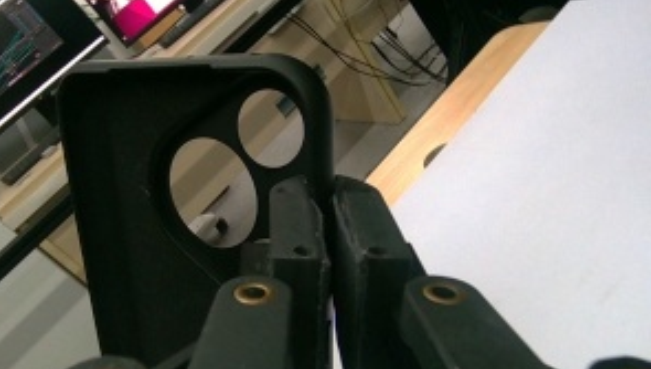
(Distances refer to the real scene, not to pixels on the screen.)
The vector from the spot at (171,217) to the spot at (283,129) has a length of 149.5 cm.
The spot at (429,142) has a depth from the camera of 58.9 cm.
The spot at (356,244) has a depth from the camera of 8.4 cm.
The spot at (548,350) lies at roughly 31.8 cm from the camera.
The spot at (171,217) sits 15.1 cm from the camera.
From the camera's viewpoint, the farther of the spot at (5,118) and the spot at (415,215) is the spot at (5,118).
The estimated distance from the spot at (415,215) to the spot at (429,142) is 14.3 cm.
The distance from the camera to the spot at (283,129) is 163.0 cm.
